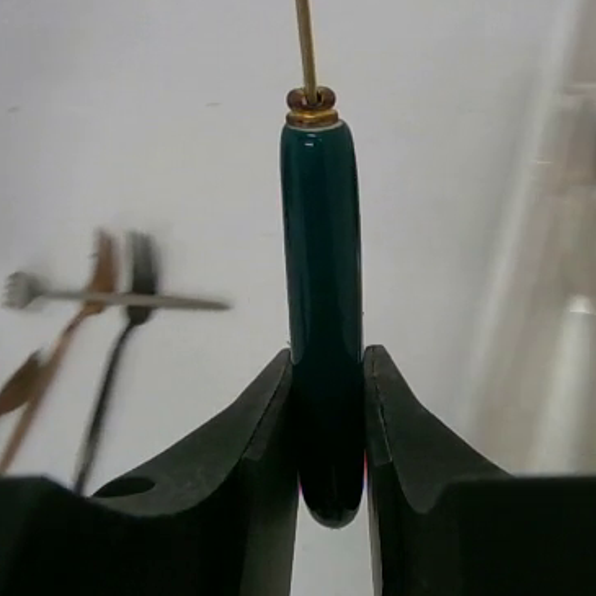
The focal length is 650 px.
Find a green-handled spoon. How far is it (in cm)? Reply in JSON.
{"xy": [322, 232], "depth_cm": 10.6}
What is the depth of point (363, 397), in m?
0.117
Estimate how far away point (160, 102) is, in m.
0.456
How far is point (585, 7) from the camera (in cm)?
23.5
